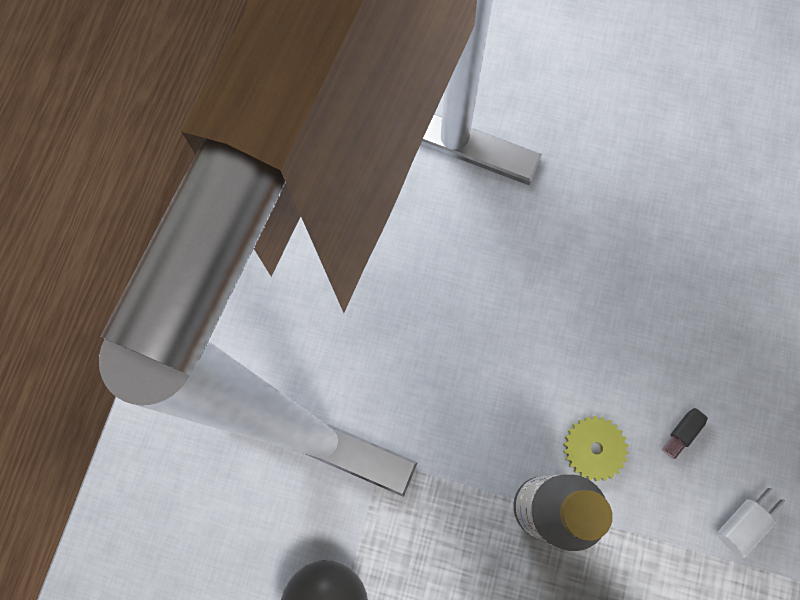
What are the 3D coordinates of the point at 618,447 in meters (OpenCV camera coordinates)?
(0.181, 0.123, 0.613)

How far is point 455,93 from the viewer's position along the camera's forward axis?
1.902 feet

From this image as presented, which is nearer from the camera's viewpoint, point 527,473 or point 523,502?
point 523,502

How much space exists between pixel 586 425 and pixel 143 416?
0.376m

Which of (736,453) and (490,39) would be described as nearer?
(736,453)

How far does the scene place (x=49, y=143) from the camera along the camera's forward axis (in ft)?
5.381

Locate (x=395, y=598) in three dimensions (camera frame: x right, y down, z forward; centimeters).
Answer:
(-0.4, 24.0, 59.4)

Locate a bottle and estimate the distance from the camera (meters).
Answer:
(563, 511), 0.461 meters

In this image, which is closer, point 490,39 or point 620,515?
point 620,515

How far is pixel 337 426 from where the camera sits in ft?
2.060

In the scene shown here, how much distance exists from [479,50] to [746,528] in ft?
1.388

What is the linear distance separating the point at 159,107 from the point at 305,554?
131.8 centimetres

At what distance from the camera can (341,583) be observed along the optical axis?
54.4 centimetres

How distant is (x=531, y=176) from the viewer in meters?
0.668

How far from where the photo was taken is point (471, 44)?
0.513 metres

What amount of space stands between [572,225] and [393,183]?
1.140ft

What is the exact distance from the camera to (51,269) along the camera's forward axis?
5.148 feet

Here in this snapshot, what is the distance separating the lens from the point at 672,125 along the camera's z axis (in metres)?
0.691
